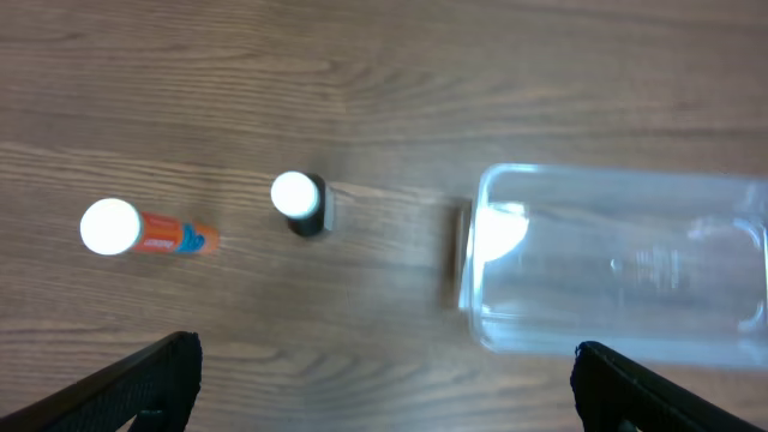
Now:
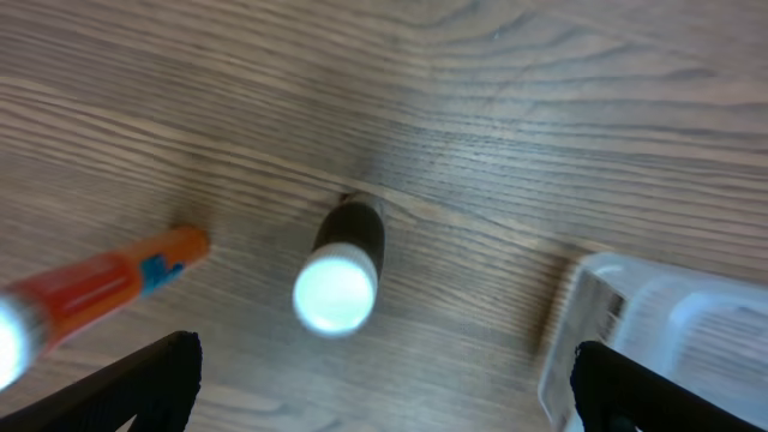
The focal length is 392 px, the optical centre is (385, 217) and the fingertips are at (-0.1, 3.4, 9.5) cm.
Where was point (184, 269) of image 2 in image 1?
[204, 244]
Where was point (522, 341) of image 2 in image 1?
[441, 271]
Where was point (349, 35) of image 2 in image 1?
[297, 96]
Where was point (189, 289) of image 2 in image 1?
[205, 271]
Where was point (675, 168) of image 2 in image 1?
[507, 141]
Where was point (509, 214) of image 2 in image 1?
[413, 185]
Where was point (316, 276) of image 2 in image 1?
[283, 184]
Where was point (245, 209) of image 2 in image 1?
[242, 209]
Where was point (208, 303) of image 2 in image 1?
[219, 278]
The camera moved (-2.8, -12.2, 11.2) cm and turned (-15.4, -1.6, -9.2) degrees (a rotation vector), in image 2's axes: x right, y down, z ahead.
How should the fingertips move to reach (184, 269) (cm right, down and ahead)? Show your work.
Same point in image 1: (204, 244)
Lens distortion: small
Without the rotation = (204, 244) rotated by (15.4, 1.6, 9.2) degrees = (219, 109)
Parallax in y = 109 - 269 = -160 px
Pixels from centre = 109 - 217 = -108 px
Depth = (focal length * move down - pixels from centre * move ahead) / parallax = (392 * (-12.2) - (-108) * 11.2) / (-160) = (-4782.4 - (-1209.6)) / (-160) = -3572.8 / (-160) = 22.3 cm
Right of the camera ≈ -11.6 cm
Down from the camera ≈ 3.0 cm
Offset = (right, down, depth) - fingertips = (-11.6, 3.0, 22.3) - (-0.1, 3.4, 9.5) = (-11.5, -0.4, 12.8) cm
Would closing now pinch that exact spot? no
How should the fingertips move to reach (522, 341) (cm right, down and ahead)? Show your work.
Same point in image 1: (441, 271)
Lens distortion: small
Without the rotation = (441, 271) rotated by (15.4, 1.6, 9.2) degrees = (451, 175)
Parallax in y = 175 - 341 = -166 px
Pixels from centre = 175 - 217 = -42 px
Depth = (focal length * move down - pixels from centre * move ahead) / parallax = (392 * (-12.2) - (-42) * 11.2) / (-166) = (-4782.4 - (-470.4)) / (-166) = -4312 / (-166) = 26.0 cm
Right of the camera = (x - centre x) * depth / focal length = (522 - 385) * 26.0 / 392 = 9.1 cm
Down from the camera = (y - centre y) * depth / focal length = (341 - 217) * 26.0 / 392 = 8.2 cm
Offset = (right, down, depth) - fingertips = (9.1, 8.2, 26.0) - (-0.1, 3.4, 9.5) = (9.2, 4.8, 16.5) cm
Would closing now pinch that exact spot? no
